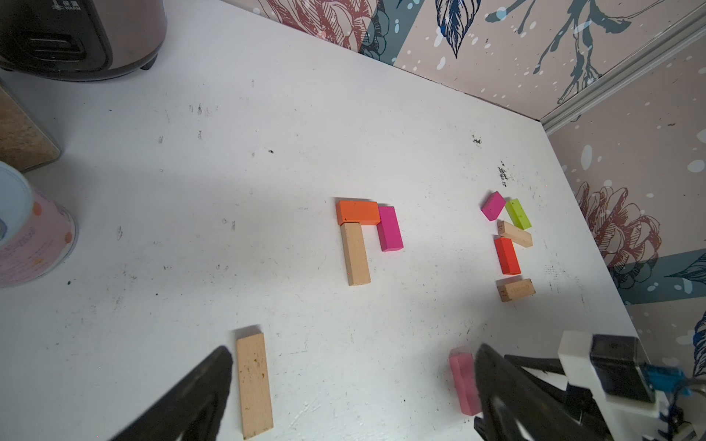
estimated depth of the spot at pixel (59,167) = 235 millimeters
nearer item, the spot at pixel (283,332) vs the spot at pixel (354,43) = The spot at pixel (283,332)
spatial distance the spot at pixel (111,376) to the spot at pixel (560,300) = 658 millimeters
the spot at pixel (82,75) camera distance = 242 millimeters
farthest of the spot at pixel (388,85) and the spot at pixel (111,376) = The spot at pixel (388,85)
